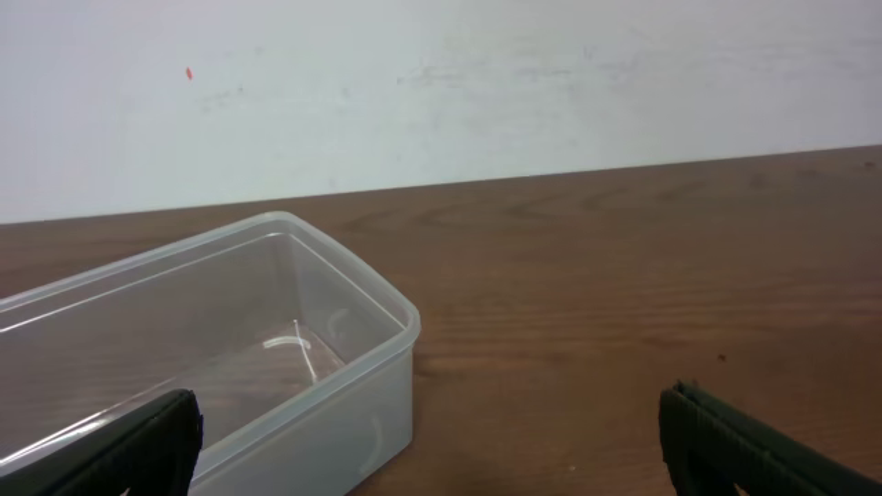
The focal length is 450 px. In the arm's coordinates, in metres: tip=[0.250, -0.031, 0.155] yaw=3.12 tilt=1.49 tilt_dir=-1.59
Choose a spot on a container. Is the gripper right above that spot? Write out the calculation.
Container: pixel (245, 316)
Where the gripper would land: below the image
Offset right in the image ≈ -0.163 m
Offset up in the image ≈ 0.212 m
Image right, in the arm's axes = (cos(yaw), sin(yaw)) = (cos(3.12), sin(3.12)) = (-1.000, 0.022)
Image up, in the arm's axes = (-sin(yaw), cos(yaw)) = (-0.022, -1.000)
Move = offset right × image right + offset up × image up = -0.163 × (-1.000, 0.022) + 0.212 × (-0.022, -1.000) = (0.158, -0.216) m
Target = tip + move = (0.250, -0.031) + (0.158, -0.216) = (0.408, -0.247) m
Length of the move = √(0.158² + (-0.216)²) = 0.268 m
Lined up (within 0.02 m)? 0.268 ≥ 0.02, so no
